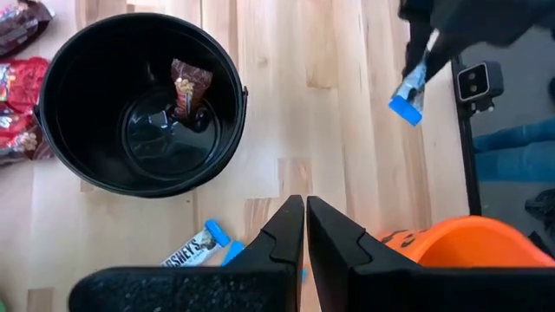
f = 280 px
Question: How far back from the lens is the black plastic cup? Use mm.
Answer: 316mm.

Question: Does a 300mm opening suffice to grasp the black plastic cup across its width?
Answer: Yes.

